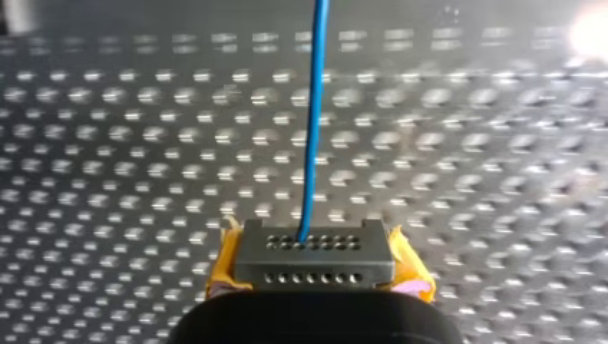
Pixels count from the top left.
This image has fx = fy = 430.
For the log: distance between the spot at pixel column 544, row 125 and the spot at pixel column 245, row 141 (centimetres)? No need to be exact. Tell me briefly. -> Best guess: 14 cm.
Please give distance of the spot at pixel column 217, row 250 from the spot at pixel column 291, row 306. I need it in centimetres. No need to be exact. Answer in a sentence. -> I get 17 cm.
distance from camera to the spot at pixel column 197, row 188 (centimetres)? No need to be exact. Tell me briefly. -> Approximately 23 cm.
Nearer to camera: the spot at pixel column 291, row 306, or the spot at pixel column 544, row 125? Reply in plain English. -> The spot at pixel column 291, row 306, by the look of it.
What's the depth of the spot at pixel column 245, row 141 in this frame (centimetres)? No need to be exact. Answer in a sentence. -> It's roughly 22 cm from the lens.
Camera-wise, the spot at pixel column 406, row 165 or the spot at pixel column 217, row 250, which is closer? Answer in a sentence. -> The spot at pixel column 406, row 165 is closer.
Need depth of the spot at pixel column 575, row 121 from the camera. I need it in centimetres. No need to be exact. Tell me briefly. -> Roughly 19 cm from the viewpoint.
